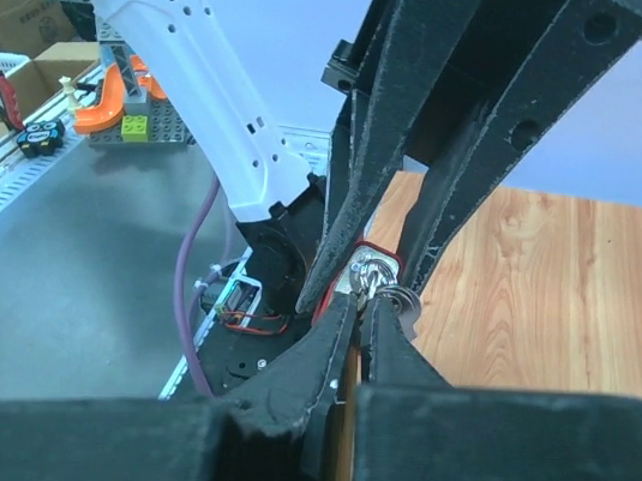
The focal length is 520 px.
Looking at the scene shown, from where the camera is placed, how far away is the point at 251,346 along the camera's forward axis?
509 millimetres

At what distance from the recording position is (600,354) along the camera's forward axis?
470mm

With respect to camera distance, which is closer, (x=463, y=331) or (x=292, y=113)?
(x=463, y=331)

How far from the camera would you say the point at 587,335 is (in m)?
0.486

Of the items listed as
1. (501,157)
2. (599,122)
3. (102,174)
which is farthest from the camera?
(102,174)

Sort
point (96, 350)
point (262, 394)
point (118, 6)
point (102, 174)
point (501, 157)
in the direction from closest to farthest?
1. point (262, 394)
2. point (501, 157)
3. point (118, 6)
4. point (96, 350)
5. point (102, 174)

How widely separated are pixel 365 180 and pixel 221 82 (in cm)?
27.3

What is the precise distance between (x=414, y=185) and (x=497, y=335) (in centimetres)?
24.9

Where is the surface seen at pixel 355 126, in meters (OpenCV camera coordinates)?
(0.012, -0.038, 0.172)

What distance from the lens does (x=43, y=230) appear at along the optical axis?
26.32 inches

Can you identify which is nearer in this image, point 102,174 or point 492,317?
point 492,317

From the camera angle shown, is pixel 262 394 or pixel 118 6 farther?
pixel 118 6

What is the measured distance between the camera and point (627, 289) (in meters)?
0.521

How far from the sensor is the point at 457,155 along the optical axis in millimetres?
153

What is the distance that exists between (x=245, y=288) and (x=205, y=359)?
3.57 inches

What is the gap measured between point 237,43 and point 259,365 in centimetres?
45.7

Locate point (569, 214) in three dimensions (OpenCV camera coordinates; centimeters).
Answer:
(31.0, -3.3, 61.1)

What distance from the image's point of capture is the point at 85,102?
0.818m

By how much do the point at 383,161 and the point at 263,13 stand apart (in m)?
0.605

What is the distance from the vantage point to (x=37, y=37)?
9.225 ft

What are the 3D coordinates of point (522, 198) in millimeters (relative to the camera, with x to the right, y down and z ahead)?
(260, -54, 638)

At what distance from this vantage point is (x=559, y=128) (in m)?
0.627

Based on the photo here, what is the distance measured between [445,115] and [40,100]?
1.047 meters
